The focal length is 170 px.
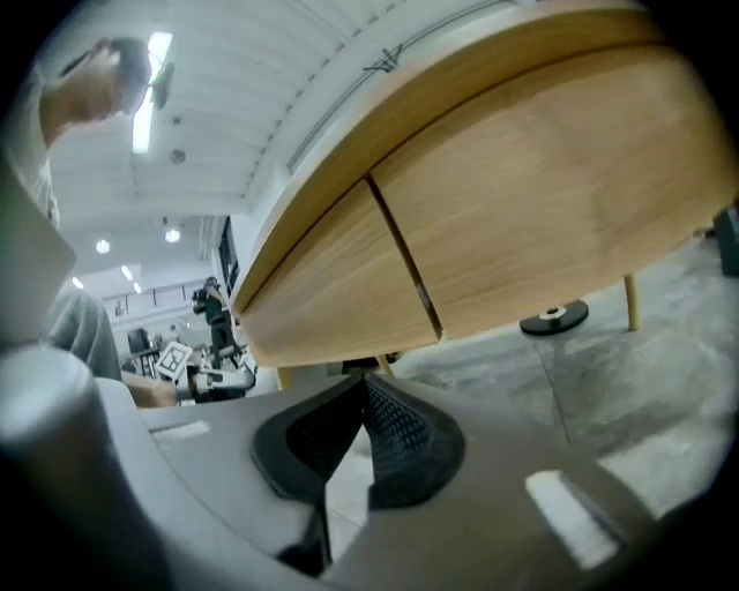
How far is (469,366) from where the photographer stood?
0.52 meters

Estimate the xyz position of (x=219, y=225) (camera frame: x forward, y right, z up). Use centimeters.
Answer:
(481.8, -497.4, 214.7)

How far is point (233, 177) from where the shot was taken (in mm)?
2030

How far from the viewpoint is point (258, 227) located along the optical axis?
97.36 inches

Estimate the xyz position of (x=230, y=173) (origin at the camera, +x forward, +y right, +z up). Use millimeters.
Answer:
(1936, -1994, 1698)

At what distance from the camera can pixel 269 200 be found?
214.0cm

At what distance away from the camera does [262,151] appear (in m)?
1.90

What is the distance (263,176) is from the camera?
6.987ft

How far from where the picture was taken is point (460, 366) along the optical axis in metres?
0.56

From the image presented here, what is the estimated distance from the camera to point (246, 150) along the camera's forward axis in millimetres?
1751

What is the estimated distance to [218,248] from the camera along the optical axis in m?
5.86

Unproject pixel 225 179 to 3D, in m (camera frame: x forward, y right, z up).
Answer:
(1.977, -2.105, 1.646)
